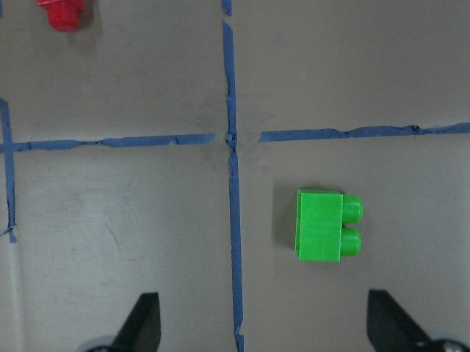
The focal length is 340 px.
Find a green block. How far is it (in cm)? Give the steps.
Position in the image: (327, 226)
Edges: (327, 261), (330, 191)
Span in pixels = √((330 - 327)² + (261 - 191)²) = 70 px
Real span ≈ 6.5 cm
Distance from the camera = focal length · real span / span in pixels = 340 · 6.5 / 70 = 31.6 cm
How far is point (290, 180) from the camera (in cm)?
34.1
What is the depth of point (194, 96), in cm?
34.2
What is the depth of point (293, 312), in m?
0.35
